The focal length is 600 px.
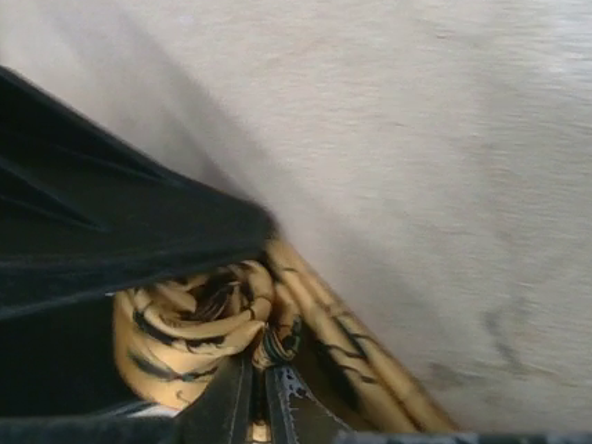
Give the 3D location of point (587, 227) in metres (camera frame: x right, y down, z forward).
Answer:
(0.042, 0.001, 0.088)

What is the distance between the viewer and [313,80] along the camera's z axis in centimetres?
12.1

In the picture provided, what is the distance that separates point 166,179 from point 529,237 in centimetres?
8.7

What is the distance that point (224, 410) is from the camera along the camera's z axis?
0.099 metres

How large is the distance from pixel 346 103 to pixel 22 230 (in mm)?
74

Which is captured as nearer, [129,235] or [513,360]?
[513,360]

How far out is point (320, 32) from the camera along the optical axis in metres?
0.115

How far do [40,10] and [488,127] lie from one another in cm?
19.1

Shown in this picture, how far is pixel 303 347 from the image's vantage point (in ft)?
0.480

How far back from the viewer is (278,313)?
149 millimetres

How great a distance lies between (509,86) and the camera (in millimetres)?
89

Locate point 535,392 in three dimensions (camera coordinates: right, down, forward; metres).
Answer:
(0.042, 0.030, 0.107)

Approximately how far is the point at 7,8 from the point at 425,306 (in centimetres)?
22.3

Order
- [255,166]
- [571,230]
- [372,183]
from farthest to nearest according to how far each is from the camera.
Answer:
[255,166] > [372,183] > [571,230]

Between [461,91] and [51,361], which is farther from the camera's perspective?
[51,361]

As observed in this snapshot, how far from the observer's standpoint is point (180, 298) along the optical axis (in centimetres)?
15.1

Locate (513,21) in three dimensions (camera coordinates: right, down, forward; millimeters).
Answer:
(31, -28, 85)

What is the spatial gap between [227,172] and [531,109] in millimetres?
88

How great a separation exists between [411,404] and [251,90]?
78 mm

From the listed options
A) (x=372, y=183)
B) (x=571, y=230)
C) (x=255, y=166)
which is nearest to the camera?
(x=571, y=230)

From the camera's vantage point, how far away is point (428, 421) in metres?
0.127

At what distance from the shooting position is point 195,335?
0.146 metres

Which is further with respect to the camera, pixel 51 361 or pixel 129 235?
pixel 51 361
